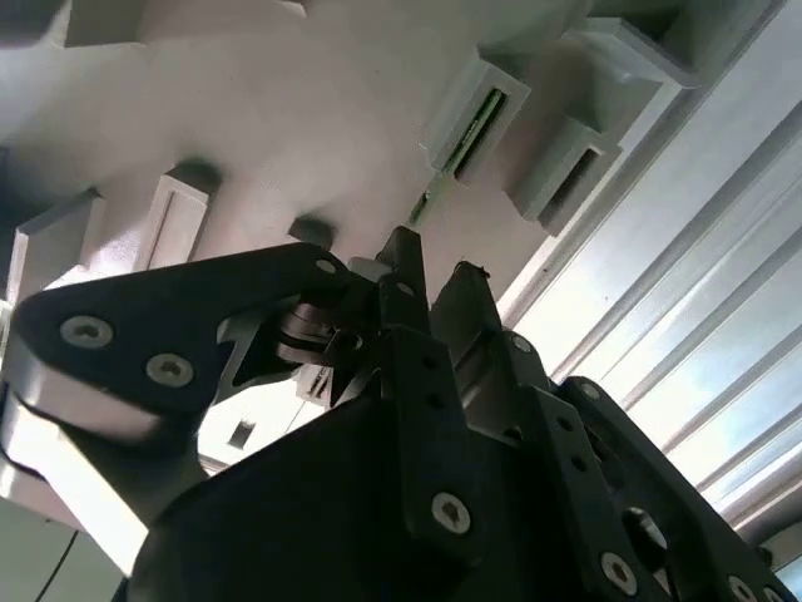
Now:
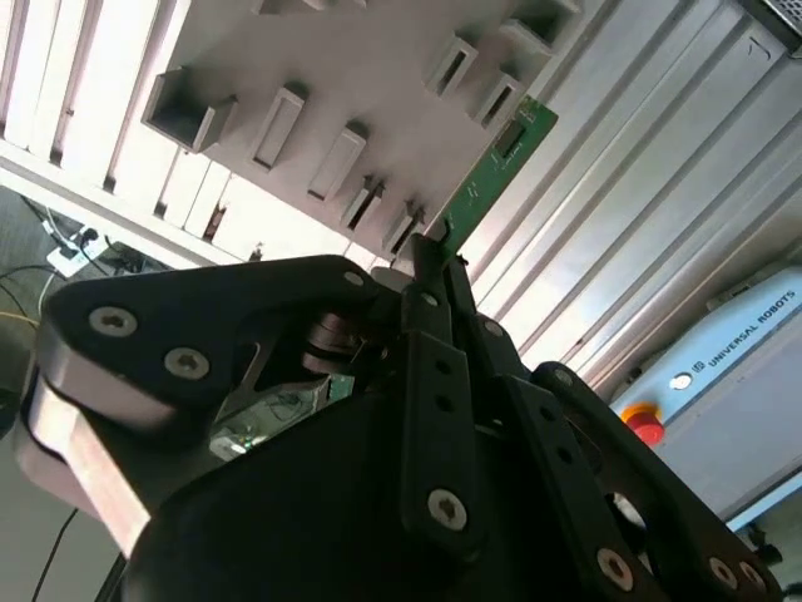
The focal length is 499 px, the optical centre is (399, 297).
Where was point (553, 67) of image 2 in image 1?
[661, 104]
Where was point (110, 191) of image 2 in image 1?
out of view
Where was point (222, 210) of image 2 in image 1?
hidden
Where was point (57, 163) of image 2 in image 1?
out of view
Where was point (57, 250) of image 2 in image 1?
hidden
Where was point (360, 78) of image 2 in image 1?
[309, 145]
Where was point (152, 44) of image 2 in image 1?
out of view
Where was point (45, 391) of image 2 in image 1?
on the gripper
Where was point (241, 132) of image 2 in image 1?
[117, 245]
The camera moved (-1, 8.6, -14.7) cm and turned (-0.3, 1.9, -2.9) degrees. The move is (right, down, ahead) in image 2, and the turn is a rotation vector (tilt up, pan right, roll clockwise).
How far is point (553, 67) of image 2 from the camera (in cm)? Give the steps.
Same point in image 1: (661, 104)
Lens distortion: small
Without the rotation = (661, 104) rotated by (0.3, -1.9, 2.9) degrees = (650, 117)
Parallax in x = 650 - 553 = 97 px
Pixels from centre = 650 - 399 = 251 px
Depth = (focal length × move right - pixels from centre × move ahead) / parallax = (499 × (-1) - 251 × (-14.7)) / 97 = (-499 - (-3689.7)) / 97 = 3190.7 / 97 = 32.9 cm
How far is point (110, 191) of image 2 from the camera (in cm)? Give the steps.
Same point in image 1: out of view, so can't triangulate
Depth by eye ≈ 37.5 cm
